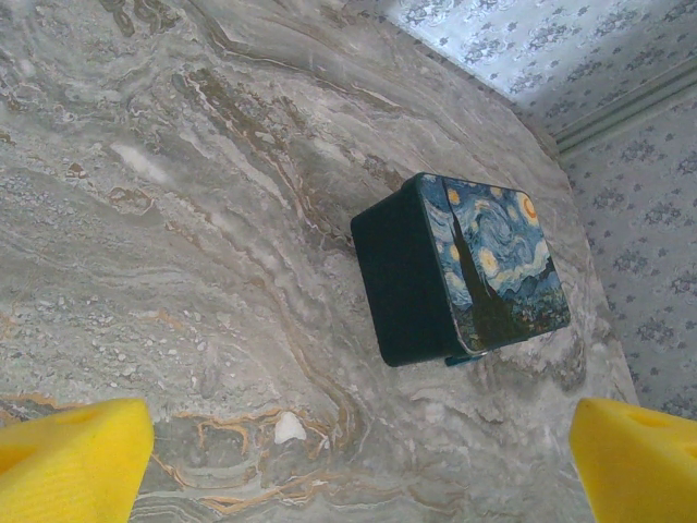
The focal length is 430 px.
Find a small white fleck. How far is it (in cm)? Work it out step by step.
Pixel: (289, 427)
Opposite edges: (274, 428), (303, 428)
Apparent size = 303 − 274 = 29 px
Real size ≈ 1.8 cm
Distance from the camera = focal length × real size ÷ apparent size = 430 × 1.8 ÷ 29 = 26.7 cm
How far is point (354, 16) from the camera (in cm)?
45.4
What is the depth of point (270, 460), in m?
0.241
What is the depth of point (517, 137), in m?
0.641
